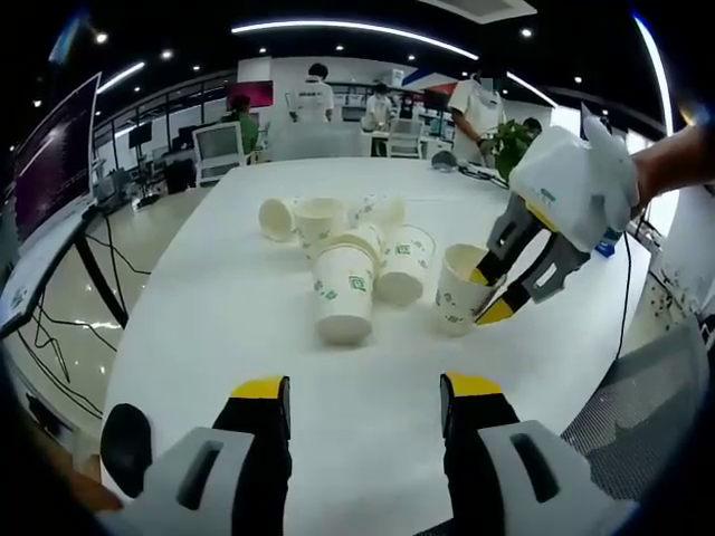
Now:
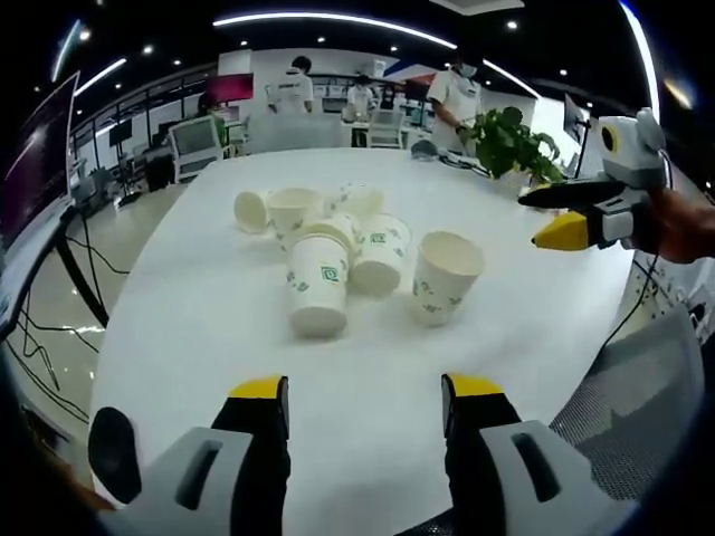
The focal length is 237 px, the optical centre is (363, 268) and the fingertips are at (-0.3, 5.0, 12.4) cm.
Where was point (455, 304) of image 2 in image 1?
[476, 315]
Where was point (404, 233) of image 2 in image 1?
[428, 245]
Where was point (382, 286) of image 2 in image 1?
[406, 296]
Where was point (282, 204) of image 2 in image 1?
[308, 214]
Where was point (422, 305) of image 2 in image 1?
[445, 315]
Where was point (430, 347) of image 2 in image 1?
[452, 357]
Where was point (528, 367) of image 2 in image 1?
[544, 379]
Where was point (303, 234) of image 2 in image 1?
[330, 244]
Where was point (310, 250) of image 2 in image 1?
[337, 260]
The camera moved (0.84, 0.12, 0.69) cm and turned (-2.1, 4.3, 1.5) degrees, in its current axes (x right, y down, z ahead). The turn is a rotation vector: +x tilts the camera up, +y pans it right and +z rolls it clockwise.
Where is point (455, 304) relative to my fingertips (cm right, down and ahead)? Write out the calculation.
Same point in image 1: (476, 315)
Lens distortion: small
Corrected for the turn = (476, 315) rotated by (2.1, -4.3, -1.5) degrees = (455, 302)
Disparity in y = 302 − 304 = -2 px, too small to triangulate
Depth by eye ≈ 22.8 cm
Right of the camera ≈ 9.4 cm
Down from the camera ≈ 3.6 cm
Offset = (right, down, depth) − fingertips = (9.4, 3.6, 22.8) − (-0.3, 5.0, 12.4) = (9.7, -1.4, 10.4) cm
Is that point where the fingertips would close? no
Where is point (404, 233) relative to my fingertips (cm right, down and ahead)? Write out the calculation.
Same point in image 1: (428, 245)
Lens distortion: small
Corrected for the turn = (428, 245) rotated by (2.1, -4.3, -1.5) degrees = (409, 235)
Disparity in x = 409 − 404 = 5 px, too small to triangulate
Depth by eye ≈ 29.2 cm
Right of the camera ≈ 5.2 cm
Down from the camera ≈ -4.4 cm
Offset = (right, down, depth) − fingertips = (5.2, -4.4, 29.2) − (-0.3, 5.0, 12.4) = (5.5, -9.4, 16.8) cm
Is that point where the fingertips would close? no
